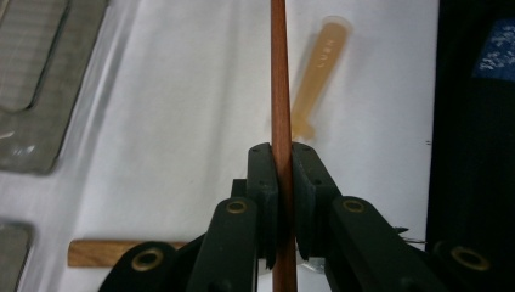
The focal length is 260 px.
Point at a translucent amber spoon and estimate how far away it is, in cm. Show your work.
Pixel: (335, 32)
Edge pixels: (304, 73), (325, 81)
Apparent span = sqrt((325 - 304)**2 + (81 - 73)**2) = 22 px
Real span ~ 1.4 cm
Depth = focal length * real span / apparent span = 260 * 1.4 / 22 = 16.5 cm
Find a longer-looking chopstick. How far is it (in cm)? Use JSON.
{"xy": [284, 268], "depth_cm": 8.2}
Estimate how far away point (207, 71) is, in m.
0.186
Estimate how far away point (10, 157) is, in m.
0.147
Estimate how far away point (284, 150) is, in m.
0.098
